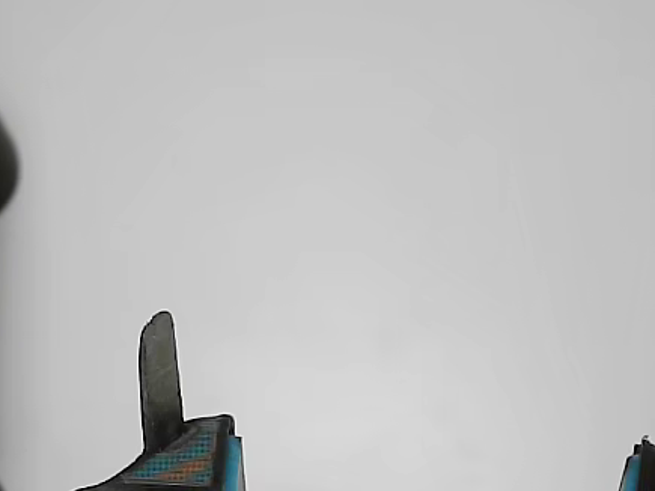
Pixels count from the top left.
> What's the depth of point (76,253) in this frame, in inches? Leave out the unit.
12.3
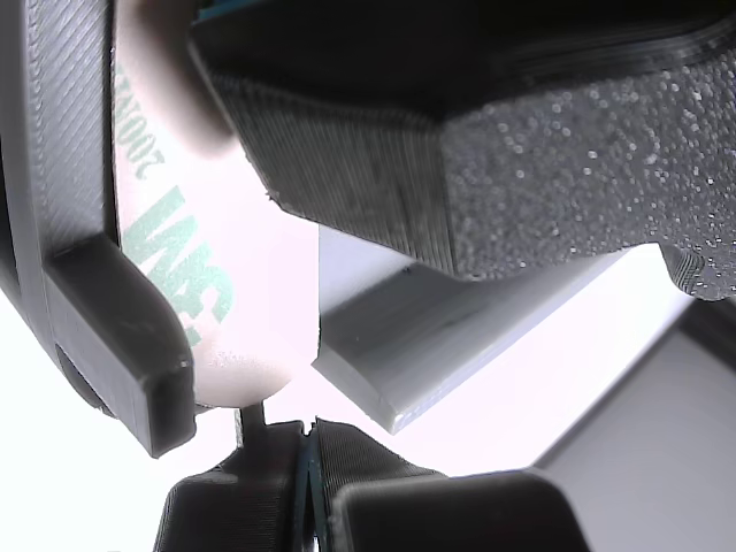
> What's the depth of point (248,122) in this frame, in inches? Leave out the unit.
2.7
